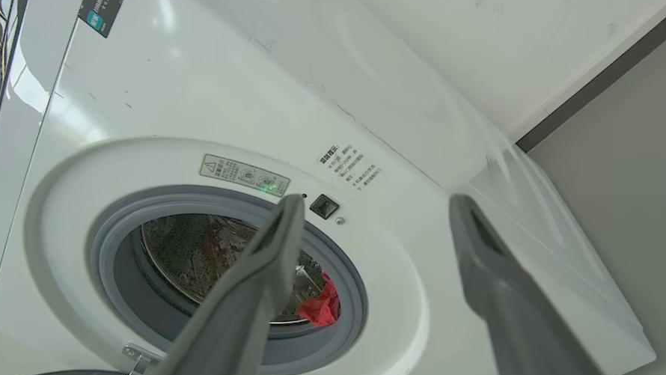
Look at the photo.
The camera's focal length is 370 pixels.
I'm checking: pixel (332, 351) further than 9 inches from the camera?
Yes
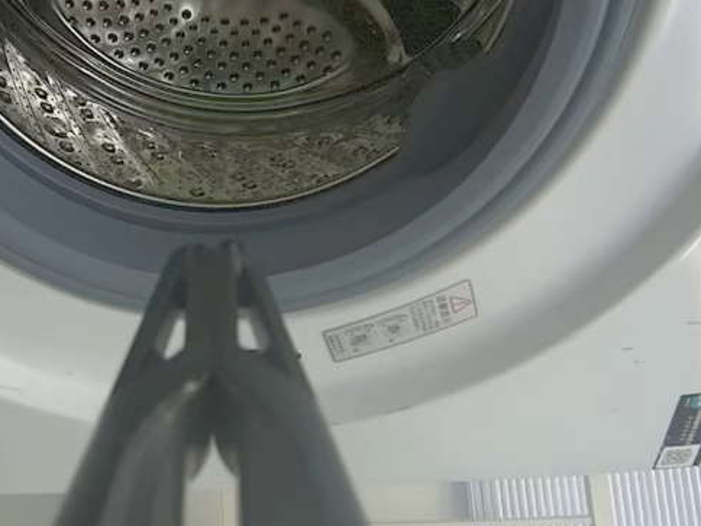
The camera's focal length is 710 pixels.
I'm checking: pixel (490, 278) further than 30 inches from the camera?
No
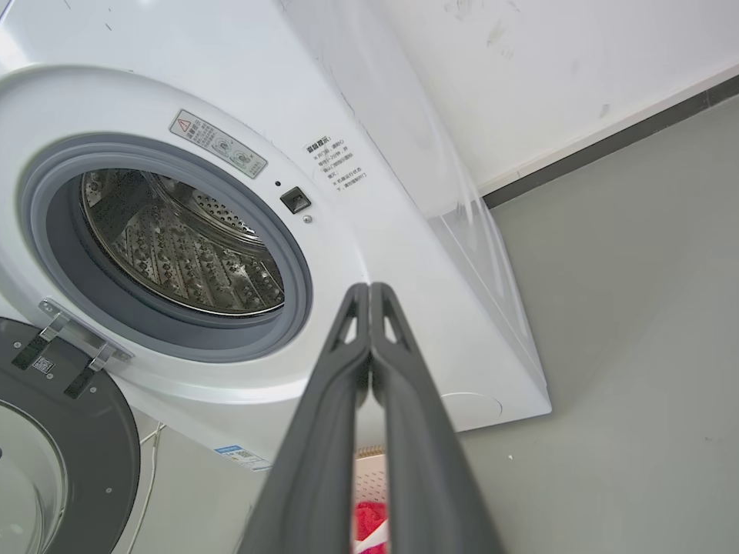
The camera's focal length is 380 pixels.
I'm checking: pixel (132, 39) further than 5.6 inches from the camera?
Yes
